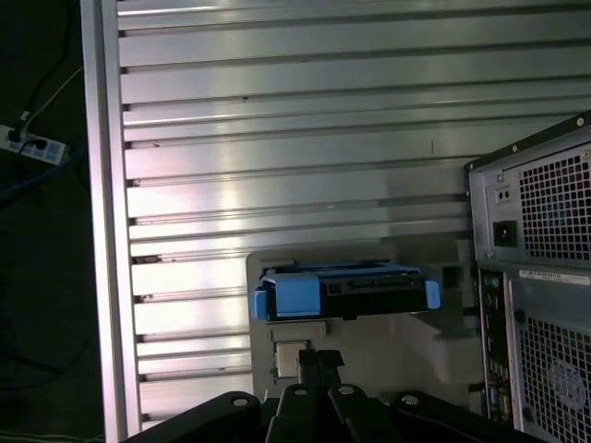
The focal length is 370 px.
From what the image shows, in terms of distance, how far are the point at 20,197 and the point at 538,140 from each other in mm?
1418

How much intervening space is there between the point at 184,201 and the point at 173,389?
0.633ft

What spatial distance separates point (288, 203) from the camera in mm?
382

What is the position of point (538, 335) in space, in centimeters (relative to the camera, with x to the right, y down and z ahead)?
(19.2, 8.6, 28.4)

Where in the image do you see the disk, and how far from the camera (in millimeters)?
[347,290], 223 millimeters

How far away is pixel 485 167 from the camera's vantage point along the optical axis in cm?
35.4

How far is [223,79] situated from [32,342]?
121.8 centimetres

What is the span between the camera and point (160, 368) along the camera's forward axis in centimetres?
37.1

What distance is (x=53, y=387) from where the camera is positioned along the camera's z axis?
3.824ft

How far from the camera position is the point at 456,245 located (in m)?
0.382

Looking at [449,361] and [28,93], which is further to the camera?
[28,93]

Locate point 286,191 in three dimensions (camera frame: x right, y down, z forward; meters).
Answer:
(-0.007, -0.036, 0.383)

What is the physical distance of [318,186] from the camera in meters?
0.383

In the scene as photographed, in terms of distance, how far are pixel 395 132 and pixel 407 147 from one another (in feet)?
0.066

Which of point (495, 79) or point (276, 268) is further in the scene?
point (495, 79)

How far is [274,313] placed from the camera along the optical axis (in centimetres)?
22.0

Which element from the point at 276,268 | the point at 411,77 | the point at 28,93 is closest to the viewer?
the point at 276,268

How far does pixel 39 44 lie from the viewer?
122.4cm
